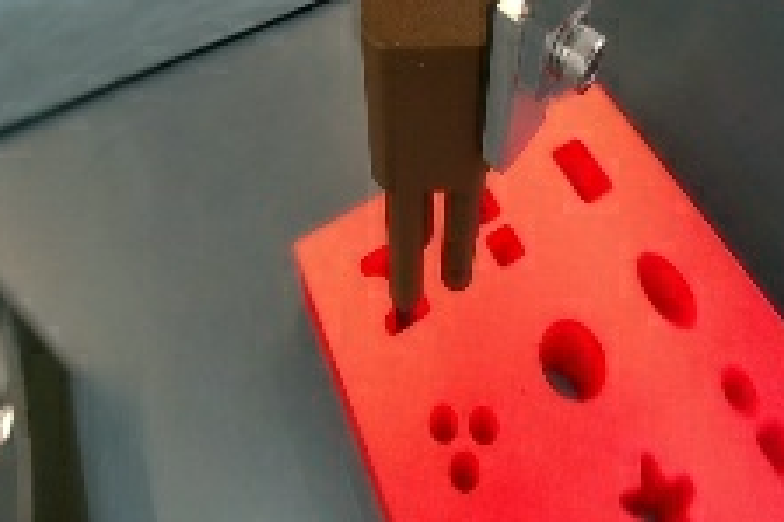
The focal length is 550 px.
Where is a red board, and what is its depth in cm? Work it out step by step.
Pixel: (614, 425)
Edges: (384, 502), (765, 302)
Size in the image = sqrt((765 - 384)**2 + (502 - 302)**2) = 430 px
Actual size ~ 22.9 cm
Distance from the camera = focal length * actual size / size in the image = 550 * 22.9 / 430 = 29.3 cm
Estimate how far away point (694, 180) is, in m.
0.39
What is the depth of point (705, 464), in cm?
26.7
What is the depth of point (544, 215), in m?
0.33
